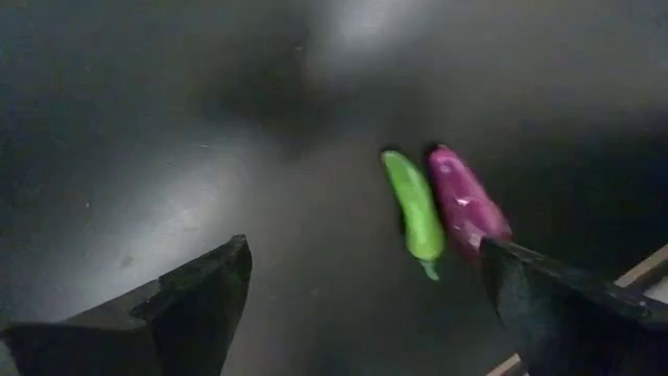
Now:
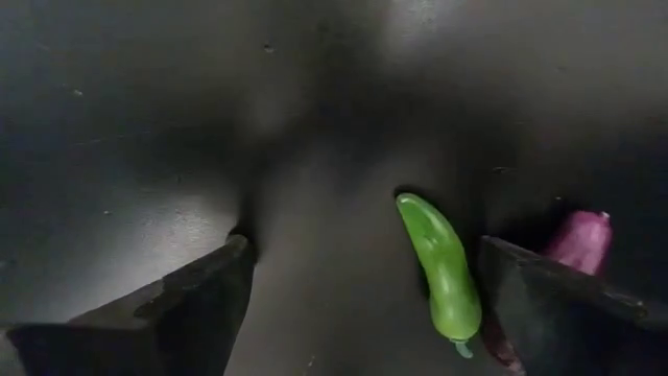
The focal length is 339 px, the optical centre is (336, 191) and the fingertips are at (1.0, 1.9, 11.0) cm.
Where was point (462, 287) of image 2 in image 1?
[429, 219]
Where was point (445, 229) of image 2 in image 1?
[417, 175]
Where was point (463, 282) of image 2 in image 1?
[430, 215]
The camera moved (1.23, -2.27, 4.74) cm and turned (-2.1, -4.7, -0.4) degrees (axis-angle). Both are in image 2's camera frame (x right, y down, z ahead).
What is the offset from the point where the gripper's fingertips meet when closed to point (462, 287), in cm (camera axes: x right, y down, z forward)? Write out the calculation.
Same point in image 1: (429, 219)
Lens distortion: small
Without the rotation = (429, 219) rotated by (2.1, 4.7, 0.4) degrees = (459, 208)
Shift in y = 208 - 287 = -79 px
Pixels from centre = 208 - 191 = 17 px
Depth = (focal length × move down - pixels from centre × move ahead) / shift = (339 × (-2.27) - 17 × 4.74) / (-79) = (-769.53 - 80.58) / (-79) = -850.11 / (-79) = 10.8 cm
Right of the camera = (x - centre x) × depth / focal length = (462 - 336) × 10.8 / 339 = 4.0 cm
Down from the camera = (y - centre y) × depth / focal length = (287 - 191) × 10.8 / 339 = 3.1 cm
From the fingertips = (right, down, depth) - fingertips = (4.0, 3.1, 10.8) - (1.0, 1.9, 11.0) = (3.0, 1.2, -0.2) cm
Between the fingers? maybe
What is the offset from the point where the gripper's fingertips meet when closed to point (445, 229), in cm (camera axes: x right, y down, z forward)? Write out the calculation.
Same point in image 1: (417, 175)
Lens distortion: small
Without the rotation = (417, 175) rotated by (2.1, 4.7, 0.4) degrees = (447, 163)
Shift in y = 163 - 229 = -66 px
Pixels from centre = 163 - 191 = -28 px
Depth = (focal length × move down - pixels from centre × move ahead) / shift = (339 × (-2.27) - (-28) × 4.74) / (-66) = (-769.53 - (-132.72)) / (-66) = -636.81 / (-66) = 9.6 cm
Right of the camera = (x - centre x) × depth / focal length = (445 - 336) × 9.6 / 339 = 3.1 cm
Down from the camera = (y - centre y) × depth / focal length = (229 - 191) × 9.6 / 339 = 1.1 cm
From the fingertips = (right, down, depth) - fingertips = (3.1, 1.1, 9.6) - (1.0, 1.9, 11.0) = (2.1, -0.8, -1.4) cm
Between the fingers? maybe
